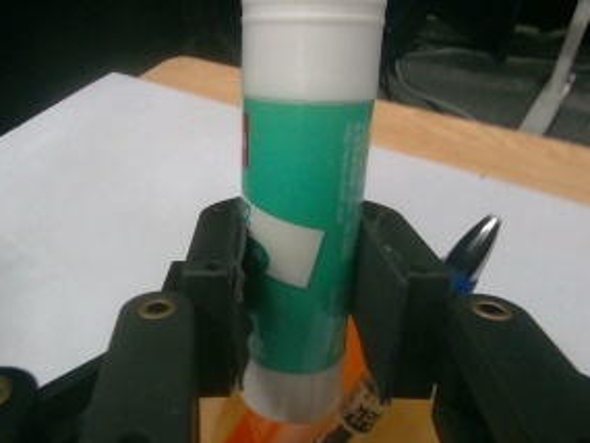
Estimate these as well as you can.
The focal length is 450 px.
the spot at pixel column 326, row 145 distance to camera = 82 mm
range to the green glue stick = 82 mm
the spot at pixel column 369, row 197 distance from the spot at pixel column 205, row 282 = 251 mm
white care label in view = no
